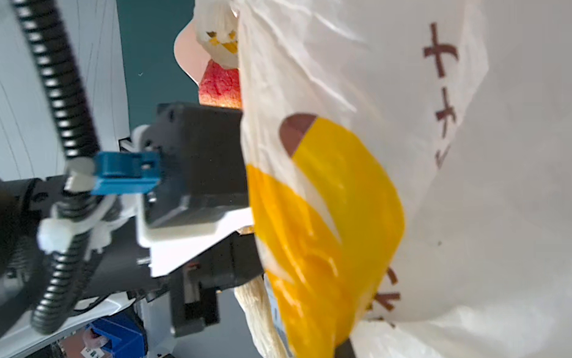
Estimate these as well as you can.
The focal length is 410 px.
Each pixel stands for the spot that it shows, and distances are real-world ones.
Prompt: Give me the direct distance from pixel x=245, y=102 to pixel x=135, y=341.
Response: 94.9 cm

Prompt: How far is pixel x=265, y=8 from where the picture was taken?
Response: 9.5 cm

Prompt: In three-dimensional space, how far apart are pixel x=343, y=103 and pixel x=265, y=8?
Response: 2.8 cm

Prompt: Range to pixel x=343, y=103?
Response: 9.4 cm

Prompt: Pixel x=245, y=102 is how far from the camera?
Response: 10.2 cm

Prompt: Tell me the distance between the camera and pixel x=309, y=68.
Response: 9.3 cm

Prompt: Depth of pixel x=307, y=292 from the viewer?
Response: 8.8 cm

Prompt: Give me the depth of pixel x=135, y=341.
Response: 94.1 cm

